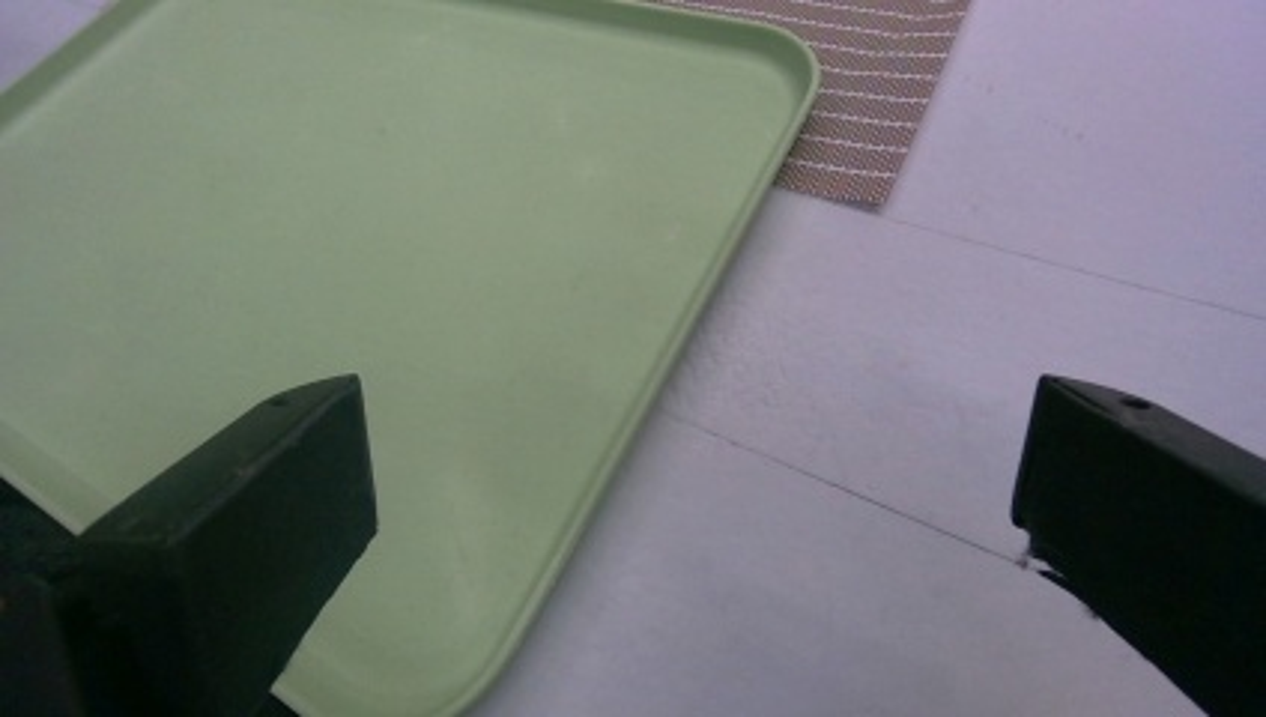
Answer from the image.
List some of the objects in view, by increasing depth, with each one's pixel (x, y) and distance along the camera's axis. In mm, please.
green tray: [509, 219], 238 mm
brown woven placemat: [882, 61], 248 mm

